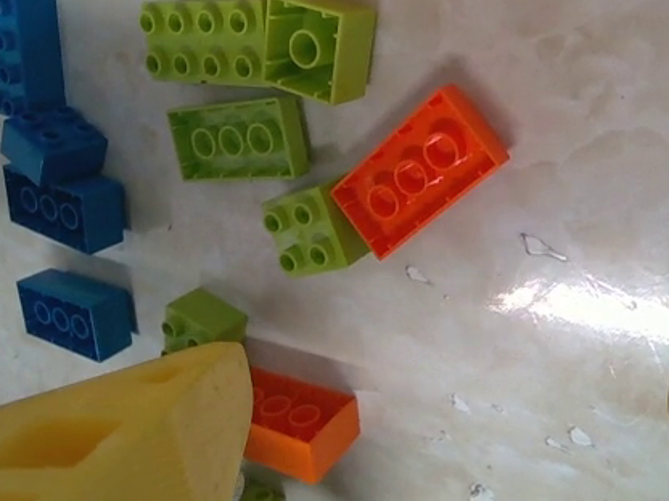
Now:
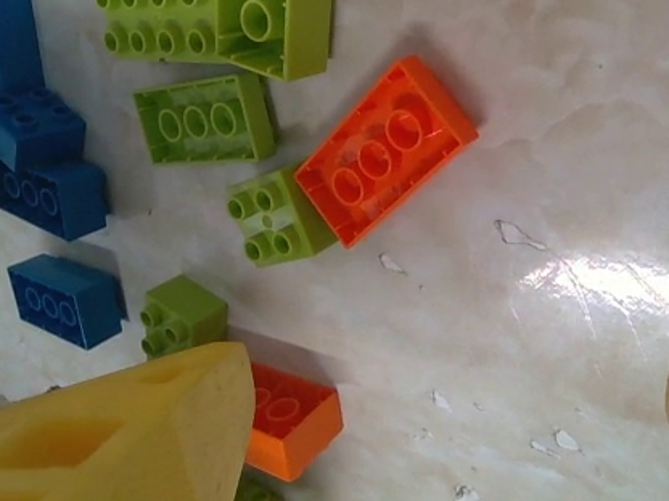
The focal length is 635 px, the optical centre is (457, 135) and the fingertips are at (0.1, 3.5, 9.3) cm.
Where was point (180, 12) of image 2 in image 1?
[228, 38]
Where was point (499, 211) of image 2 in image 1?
[524, 225]
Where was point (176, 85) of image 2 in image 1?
[213, 106]
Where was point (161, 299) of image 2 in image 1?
[183, 311]
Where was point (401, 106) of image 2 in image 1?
[438, 130]
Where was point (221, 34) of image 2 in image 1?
[268, 60]
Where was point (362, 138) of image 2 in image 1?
[399, 158]
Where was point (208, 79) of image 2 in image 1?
[248, 101]
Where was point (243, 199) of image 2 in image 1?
[280, 214]
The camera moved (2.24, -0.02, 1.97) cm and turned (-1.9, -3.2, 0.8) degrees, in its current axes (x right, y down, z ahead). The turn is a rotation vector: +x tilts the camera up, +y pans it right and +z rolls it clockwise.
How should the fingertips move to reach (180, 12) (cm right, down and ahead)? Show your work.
Match in image 1: (228, 38)
Lens distortion: small
With the camera's turn undone = (228, 38) rotated by (1.9, 3.2, -0.8) degrees = (265, 21)
Parallax in x = 265 - 180 = 85 px
Pixels from centre = 265 - 457 = -192 px
Depth = (focal length * move right - pixels from centre * move ahead) / parallax = (635 * 2.24 - (-192) * 1.97) / 85 = (1422.4 - (-378.24)) / 85 = 1800.64 / 85 = 21.2 cm
Right of the camera = (x - centre x) * depth / focal length = (180 - 457) * 21.2 / 635 = -9.2 cm
Down from the camera = (y - centre y) * depth / focal length = (12 - 135) * 21.2 / 635 = -4.1 cm
Offset = (right, down, depth) - fingertips = (-9.2, -4.1, 21.2) - (0.1, 3.5, 9.3) = (-9.3, -7.6, 11.9) cm
If I closed now, would that point be between the fingertips? no
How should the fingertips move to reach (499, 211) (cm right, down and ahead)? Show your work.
Match in image 1: (524, 225)
Lens distortion: small
With the camera's turn undone = (524, 225) rotated by (1.9, 3.2, -0.8) degrees = (561, 203)
Parallax in x = 561 - 499 = 62 px
Pixels from centre = 561 - 457 = 104 px
Depth = (focal length * move right - pixels from centre * move ahead) / parallax = (635 * 2.24 - 104 * 1.97) / 62 = (1422.4 - 204.88) / 62 = 1217.52 / 62 = 19.6 cm
Right of the camera = (x - centre x) * depth / focal length = (499 - 457) * 19.6 / 635 = 1.3 cm
Down from the camera = (y - centre y) * depth / focal length = (211 - 135) * 19.6 / 635 = 2.3 cm
Offset = (right, down, depth) - fingertips = (1.3, 2.3, 19.6) - (0.1, 3.5, 9.3) = (1.2, -1.2, 10.3) cm
If I closed now, would that point be between the fingertips? no
